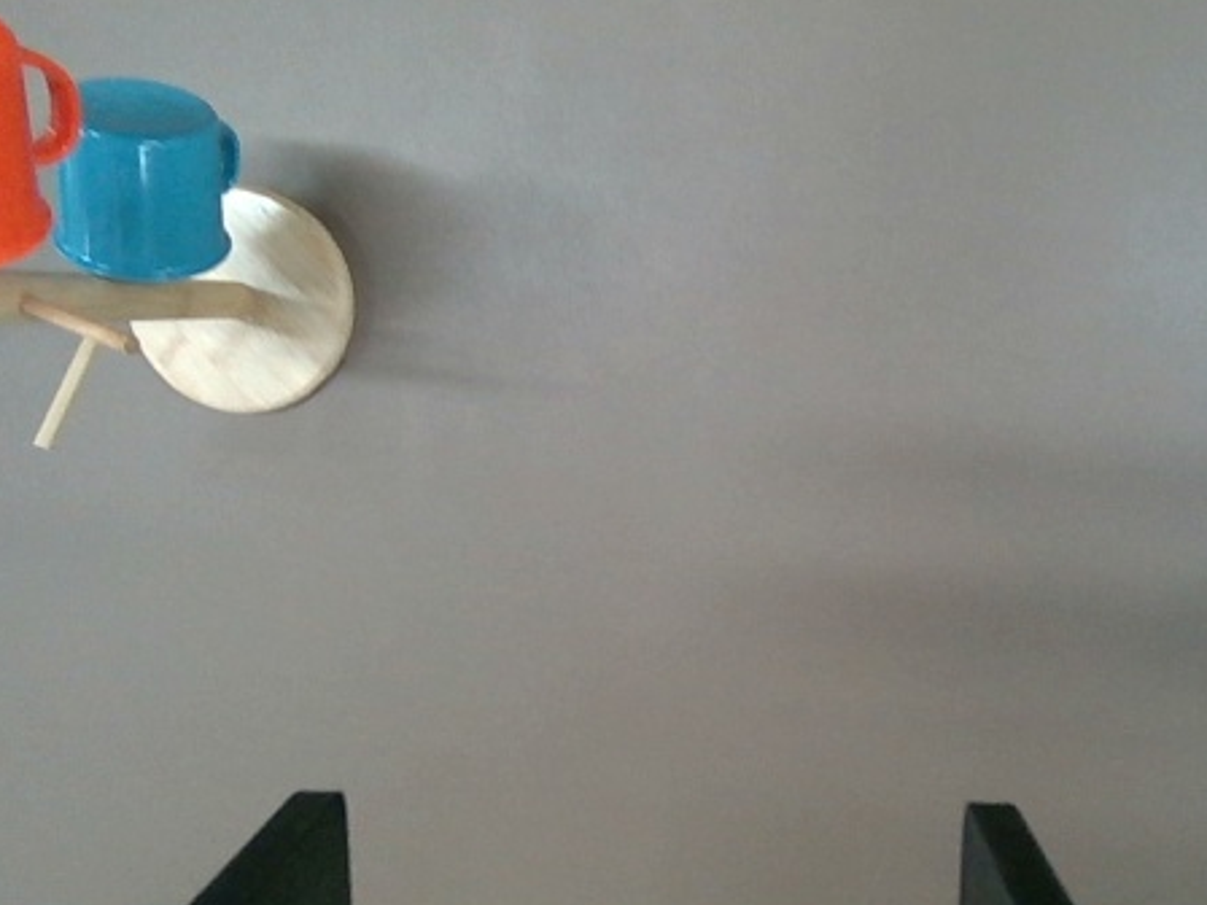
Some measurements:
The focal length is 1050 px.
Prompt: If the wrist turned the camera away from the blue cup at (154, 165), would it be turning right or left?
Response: right

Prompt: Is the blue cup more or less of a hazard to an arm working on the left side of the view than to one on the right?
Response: more

